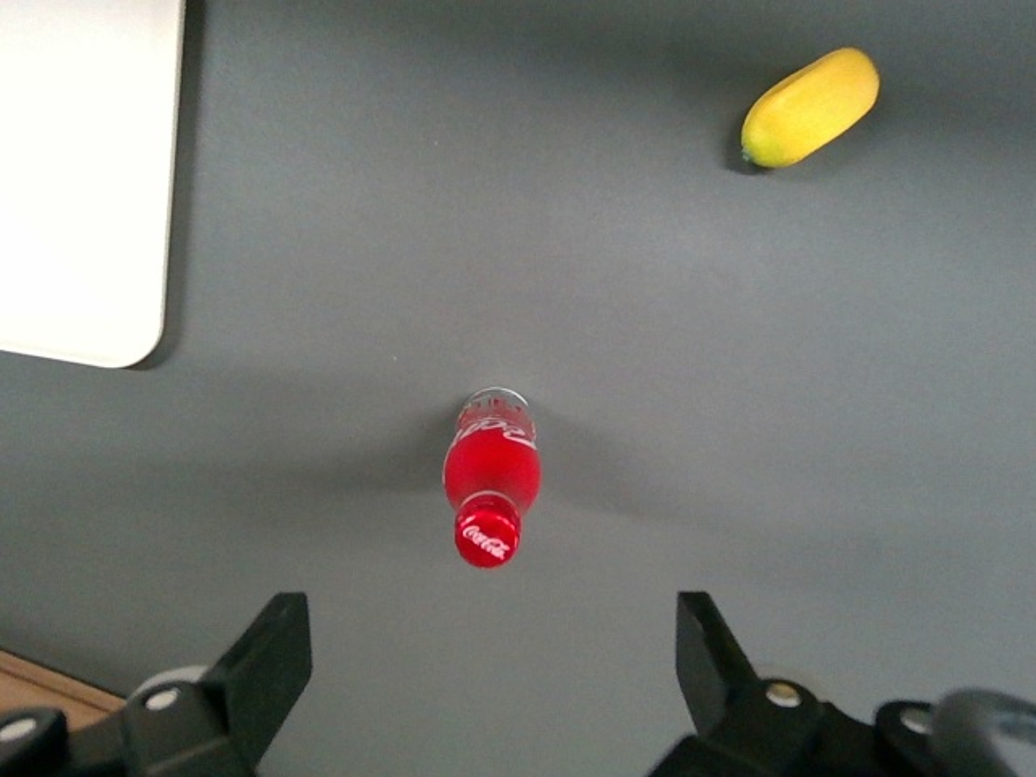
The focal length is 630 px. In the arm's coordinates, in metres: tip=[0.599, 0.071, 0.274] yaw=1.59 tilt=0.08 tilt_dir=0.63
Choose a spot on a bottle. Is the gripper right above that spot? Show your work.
Bottle: pixel (491, 470)
Where the gripper would land: (494, 426)
Offset right in the picture ≈ -0.002 m
Offset up in the picture ≈ -0.012 m
Picture right, in the arm's axes = (cos(yaw), sin(yaw)) = (cos(1.59), sin(1.59)) = (-0.019, 1.000)
Picture up, in the arm's axes = (-sin(yaw), cos(yaw)) = (-1.000, -0.019)
Move = offset right * picture right + offset up * picture up = -0.002 * (-0.019, 1.000) + (-0.012) * (-1.000, -0.019) = (0.012, -0.002) m
Target = tip + move = (0.599, 0.071) + (0.012, -0.002) = (0.611, 0.069) m
Length of the move = sqrt(0.012^2 + (-0.002)^2) = 0.012 m
Lined up (within 0.02 m)? 0.012 < 0.02, so yes
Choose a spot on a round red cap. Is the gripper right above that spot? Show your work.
Round red cap: pixel (488, 533)
Where the gripper would land: (494, 426)
Offset right in the picture ≈ -0.002 m
Offset up in the picture ≈ -0.023 m
Picture right, in the arm's axes = (cos(yaw), sin(yaw)) = (cos(1.59), sin(1.59)) = (-0.019, 1.000)
Picture up, in the arm's axes = (-sin(yaw), cos(yaw)) = (-1.000, -0.019)
Move = offset right * picture right + offset up * picture up = -0.002 * (-0.019, 1.000) + (-0.023) * (-1.000, -0.019) = (0.023, -0.002) m
Target = tip + move = (0.599, 0.071) + (0.023, -0.002) = (0.622, 0.069) m
Length of the move = sqrt(0.023^2 + (-0.002)^2) = 0.023 m
Lined up (within 0.02 m)? 0.023 >= 0.02, so no
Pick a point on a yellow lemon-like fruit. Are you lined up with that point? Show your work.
Yellow lemon-like fruit: pixel (832, 93)
Where the gripper would land: (494, 426)
Offset right in the picture ≈ 0.200 m
Offset up in the picture ≈ 0.178 m
Picture right, in the arm's axes = (cos(yaw), sin(yaw)) = (cos(1.59), sin(1.59)) = (-0.019, 1.000)
Picture up, in the arm's axes = (-sin(yaw), cos(yaw)) = (-1.000, -0.019)
Move = offset right * picture right + offset up * picture up = 0.200 * (-0.019, 1.000) + 0.178 * (-1.000, -0.019) = (-0.182, 0.197) m
Target = tip + move = (0.599, 0.071) + (-0.182, 0.197) = (0.417, 0.268) m
Length of the move = sqrt((-0.182)^2 + 0.197^2) = 0.268 m
Lined up (within 0.02 m)? 0.268 >= 0.02, so no
